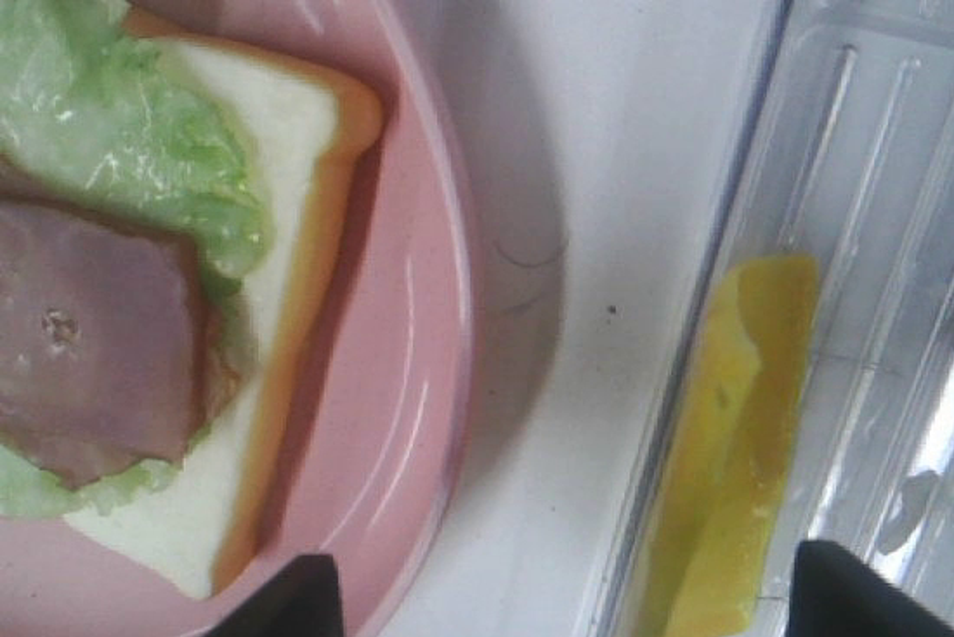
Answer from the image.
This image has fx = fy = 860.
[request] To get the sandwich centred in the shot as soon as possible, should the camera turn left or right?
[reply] left
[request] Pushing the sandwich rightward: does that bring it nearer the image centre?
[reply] yes
